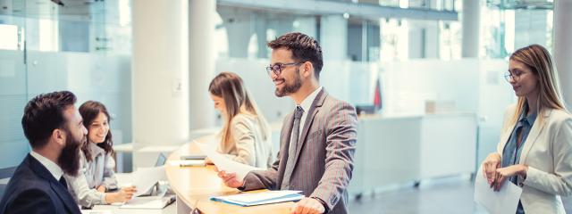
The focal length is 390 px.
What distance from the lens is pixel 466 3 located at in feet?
23.0

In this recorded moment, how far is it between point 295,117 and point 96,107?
1.68 meters

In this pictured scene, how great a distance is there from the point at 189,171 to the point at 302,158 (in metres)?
1.07

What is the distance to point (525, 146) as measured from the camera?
2.03 m

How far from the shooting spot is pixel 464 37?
7.22 m

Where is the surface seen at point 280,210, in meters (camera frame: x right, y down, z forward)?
(-0.02, 0.39, 1.46)

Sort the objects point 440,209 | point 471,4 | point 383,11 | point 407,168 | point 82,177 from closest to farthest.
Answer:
point 82,177
point 440,209
point 407,168
point 471,4
point 383,11

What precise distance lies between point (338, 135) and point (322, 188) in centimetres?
25

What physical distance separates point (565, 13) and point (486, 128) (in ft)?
12.4

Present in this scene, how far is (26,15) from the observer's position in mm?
3285

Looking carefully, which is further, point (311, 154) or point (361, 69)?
point (361, 69)

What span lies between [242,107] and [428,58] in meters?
6.86

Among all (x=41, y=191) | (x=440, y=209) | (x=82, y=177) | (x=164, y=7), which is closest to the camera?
(x=41, y=191)

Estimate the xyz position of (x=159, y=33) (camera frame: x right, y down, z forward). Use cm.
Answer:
(-129, -75, 395)

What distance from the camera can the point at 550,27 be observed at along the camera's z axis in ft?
12.0

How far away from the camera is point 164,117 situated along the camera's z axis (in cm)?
406

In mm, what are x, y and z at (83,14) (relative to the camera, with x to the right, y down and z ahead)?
(-2681, -1225, 5125)

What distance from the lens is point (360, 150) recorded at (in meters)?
5.23

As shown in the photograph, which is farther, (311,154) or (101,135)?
(101,135)

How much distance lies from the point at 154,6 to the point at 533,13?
4.06 meters

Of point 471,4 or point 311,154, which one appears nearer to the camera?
point 311,154

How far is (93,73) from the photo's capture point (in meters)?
5.48

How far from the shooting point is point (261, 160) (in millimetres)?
2768
